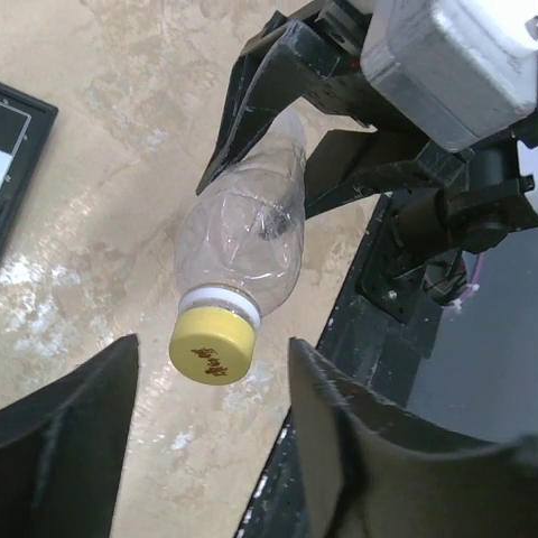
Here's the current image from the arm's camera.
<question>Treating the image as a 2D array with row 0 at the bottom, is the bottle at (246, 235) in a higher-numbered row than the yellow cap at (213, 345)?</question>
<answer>yes</answer>
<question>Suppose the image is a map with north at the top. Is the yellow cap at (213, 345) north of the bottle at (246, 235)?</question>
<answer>no</answer>
